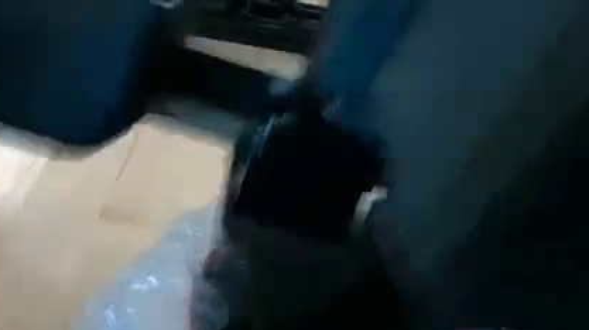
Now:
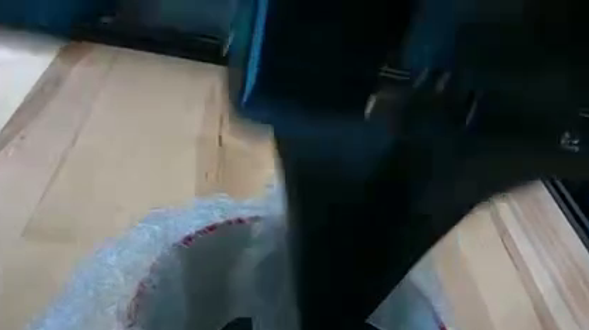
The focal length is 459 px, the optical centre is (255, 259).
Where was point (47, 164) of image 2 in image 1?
[120, 147]
